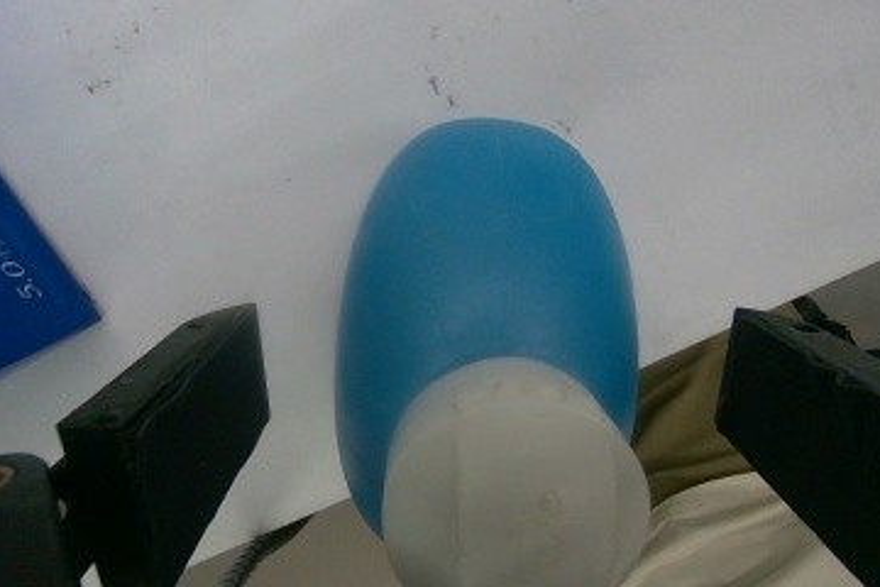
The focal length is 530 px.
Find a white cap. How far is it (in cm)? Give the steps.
Location: (519, 495)
Edges: (387, 472), (641, 472)
Apparent size = 641 - 387 = 254 px
Real size ≈ 2.9 cm
Depth = focal length · real size / apparent size = 530 · 2.9 / 254 = 6.1 cm
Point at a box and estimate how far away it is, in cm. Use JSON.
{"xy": [3, 299], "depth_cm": 19.9}
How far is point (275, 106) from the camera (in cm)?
22.5
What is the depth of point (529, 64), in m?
0.226
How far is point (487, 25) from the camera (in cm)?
22.1
